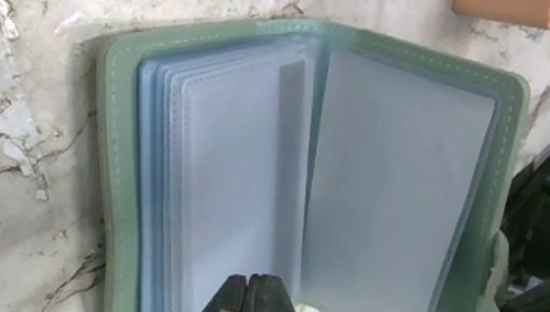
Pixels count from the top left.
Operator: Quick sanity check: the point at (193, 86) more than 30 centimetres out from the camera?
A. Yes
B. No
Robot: B.
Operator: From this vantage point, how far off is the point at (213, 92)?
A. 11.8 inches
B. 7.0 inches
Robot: B.
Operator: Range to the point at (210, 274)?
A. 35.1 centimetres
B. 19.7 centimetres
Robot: B.
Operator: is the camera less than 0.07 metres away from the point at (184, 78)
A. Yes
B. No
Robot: B.
